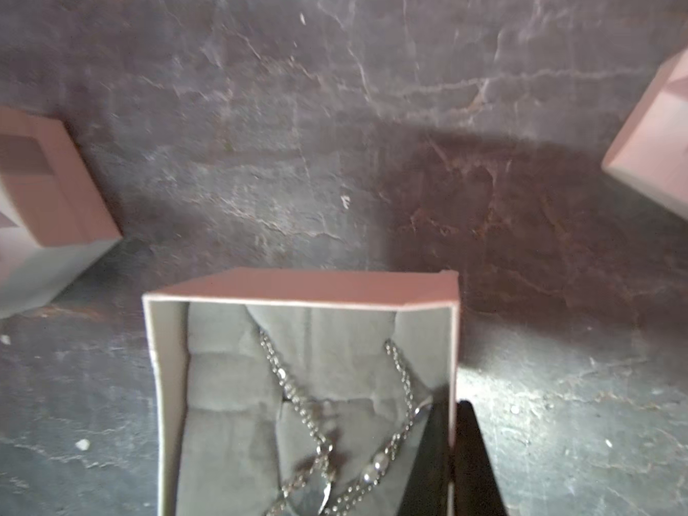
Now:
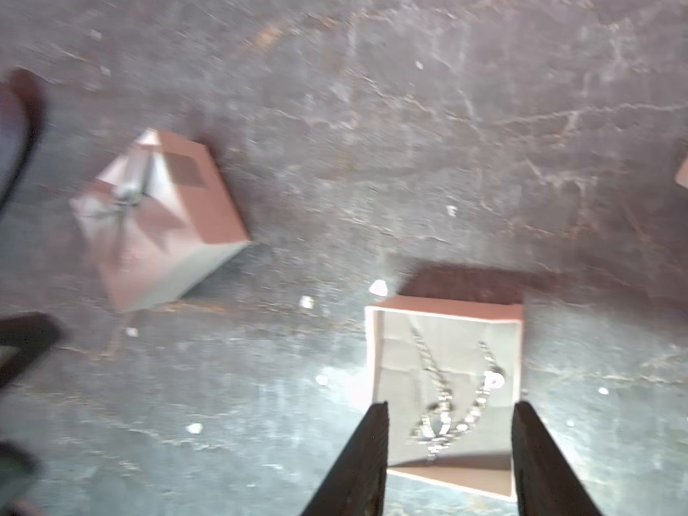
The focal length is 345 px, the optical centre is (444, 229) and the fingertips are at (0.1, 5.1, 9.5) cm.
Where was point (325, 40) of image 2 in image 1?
out of view
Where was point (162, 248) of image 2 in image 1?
out of view
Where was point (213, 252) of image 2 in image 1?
[63, 254]
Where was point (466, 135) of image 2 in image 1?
[360, 108]
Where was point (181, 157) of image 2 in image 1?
[15, 138]
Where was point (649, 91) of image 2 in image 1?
[574, 53]
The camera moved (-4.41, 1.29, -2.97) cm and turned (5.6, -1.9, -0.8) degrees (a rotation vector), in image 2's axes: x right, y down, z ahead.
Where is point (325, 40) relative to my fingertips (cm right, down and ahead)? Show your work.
Match in image 1: out of view, so can't triangulate
Depth by eye ≈ 21.2 cm
Right of the camera ≈ -7.3 cm
Down from the camera ≈ -10.9 cm
Offset = (right, down, depth) - fingertips = (-7.3, -10.9, 21.2) - (0.1, 5.1, 9.5) = (-7.4, -16.0, 11.7) cm
Would closing now pinch that exact spot? no
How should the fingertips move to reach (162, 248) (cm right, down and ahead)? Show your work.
Match in image 1: out of view, so can't triangulate
Depth by eye ≈ 19.1 cm
Right of the camera = (x - centre x) × depth / focal length = (162 - 444) × 19.1 / 345 = -15.6 cm
Down from the camera = (y - centre y) × depth / focal length = (248 - 229) × 19.1 / 345 = 1.1 cm
Offset = (right, down, depth) - fingertips = (-15.6, 1.1, 19.1) - (0.1, 5.1, 9.5) = (-15.7, -4.0, 9.6) cm
Would closing now pinch that exact spot? no
